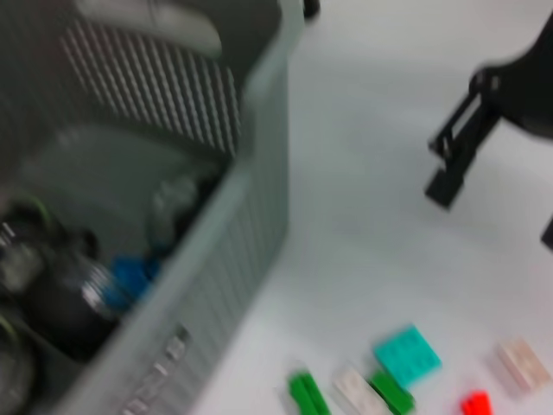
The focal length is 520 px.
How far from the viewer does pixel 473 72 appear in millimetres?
451

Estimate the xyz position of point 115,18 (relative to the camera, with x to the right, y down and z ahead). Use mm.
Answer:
(-99, -123, 338)

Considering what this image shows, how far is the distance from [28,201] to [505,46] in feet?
1.36

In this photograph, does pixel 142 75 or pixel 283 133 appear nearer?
pixel 283 133

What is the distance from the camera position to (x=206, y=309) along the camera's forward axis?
270 mm

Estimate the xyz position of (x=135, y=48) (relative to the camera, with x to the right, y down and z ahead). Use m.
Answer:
(-0.089, -0.106, 0.348)

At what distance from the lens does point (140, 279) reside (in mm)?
335

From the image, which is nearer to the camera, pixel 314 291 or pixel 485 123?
pixel 485 123

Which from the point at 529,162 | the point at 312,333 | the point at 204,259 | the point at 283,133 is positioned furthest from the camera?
the point at 529,162

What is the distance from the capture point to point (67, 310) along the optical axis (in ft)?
0.99

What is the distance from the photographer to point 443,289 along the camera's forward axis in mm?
358

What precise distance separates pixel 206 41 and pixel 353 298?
0.632 feet

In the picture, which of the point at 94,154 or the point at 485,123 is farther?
the point at 94,154

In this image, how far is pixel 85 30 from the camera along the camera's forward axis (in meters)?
0.35

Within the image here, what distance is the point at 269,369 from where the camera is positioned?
1.111ft

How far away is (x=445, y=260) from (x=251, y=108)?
0.22m

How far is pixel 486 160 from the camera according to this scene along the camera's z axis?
40.7 cm

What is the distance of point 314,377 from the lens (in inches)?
13.17

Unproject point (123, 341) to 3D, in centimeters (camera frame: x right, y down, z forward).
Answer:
(-5.5, 4.9, 19.7)

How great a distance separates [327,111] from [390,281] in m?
0.16

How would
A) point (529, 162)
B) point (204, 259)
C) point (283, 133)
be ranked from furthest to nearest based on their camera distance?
point (529, 162) → point (283, 133) → point (204, 259)

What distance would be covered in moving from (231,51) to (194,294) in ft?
0.47

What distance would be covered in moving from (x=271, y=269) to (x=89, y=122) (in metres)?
0.20
